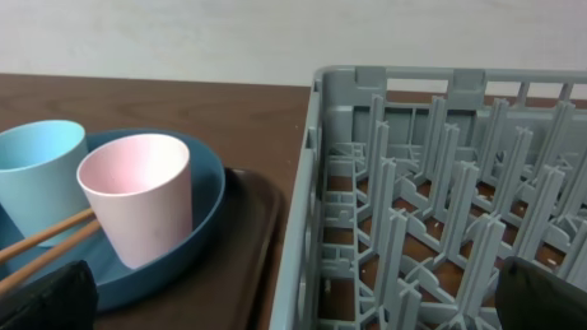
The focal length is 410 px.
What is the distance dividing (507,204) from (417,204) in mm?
73

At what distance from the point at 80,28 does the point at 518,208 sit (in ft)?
2.02

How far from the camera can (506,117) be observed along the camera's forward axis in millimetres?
410

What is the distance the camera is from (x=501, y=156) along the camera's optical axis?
16.29 inches

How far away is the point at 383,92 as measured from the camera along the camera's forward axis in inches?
15.52

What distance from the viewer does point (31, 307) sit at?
73 mm

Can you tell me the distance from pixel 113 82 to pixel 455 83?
497 mm

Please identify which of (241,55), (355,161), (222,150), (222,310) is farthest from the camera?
(241,55)

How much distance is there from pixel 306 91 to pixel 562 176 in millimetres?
367

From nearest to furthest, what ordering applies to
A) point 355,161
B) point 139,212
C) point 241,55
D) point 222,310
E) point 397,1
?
point 139,212 < point 222,310 < point 355,161 < point 397,1 < point 241,55

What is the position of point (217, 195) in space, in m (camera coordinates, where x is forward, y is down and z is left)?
(0.329, 0.024, 0.061)

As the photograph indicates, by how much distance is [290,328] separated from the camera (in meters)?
0.16

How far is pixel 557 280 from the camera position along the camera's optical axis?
3.21 inches

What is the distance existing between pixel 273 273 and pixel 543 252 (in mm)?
211

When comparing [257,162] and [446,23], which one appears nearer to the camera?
[257,162]

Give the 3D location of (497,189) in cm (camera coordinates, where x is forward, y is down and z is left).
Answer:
(35.5, 2.0, -17.3)

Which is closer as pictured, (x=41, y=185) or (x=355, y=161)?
(x=41, y=185)

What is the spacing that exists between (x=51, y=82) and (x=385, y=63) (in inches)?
20.01

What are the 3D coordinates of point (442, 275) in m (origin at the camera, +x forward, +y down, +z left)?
(0.304, 0.080, -0.108)

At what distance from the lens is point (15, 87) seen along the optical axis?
0.62 meters

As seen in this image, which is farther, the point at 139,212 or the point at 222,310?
the point at 222,310

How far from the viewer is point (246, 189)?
0.39 m

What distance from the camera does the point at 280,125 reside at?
0.51 metres
